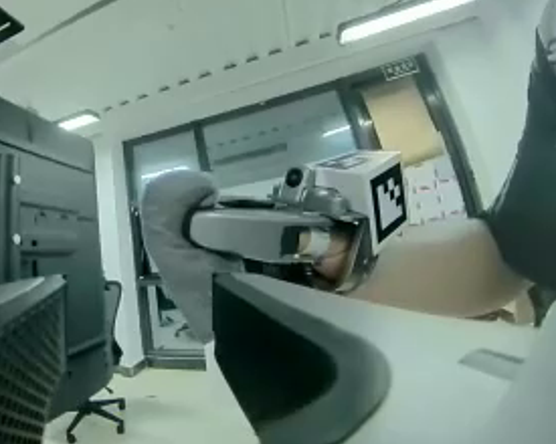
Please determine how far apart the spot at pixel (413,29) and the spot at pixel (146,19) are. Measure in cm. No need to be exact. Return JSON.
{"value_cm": 257}
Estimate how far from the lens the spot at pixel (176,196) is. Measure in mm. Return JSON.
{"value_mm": 193}
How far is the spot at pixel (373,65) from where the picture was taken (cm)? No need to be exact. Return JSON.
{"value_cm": 313}
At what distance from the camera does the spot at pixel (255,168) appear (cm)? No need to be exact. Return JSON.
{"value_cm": 344}
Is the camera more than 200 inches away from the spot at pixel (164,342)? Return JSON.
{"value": false}
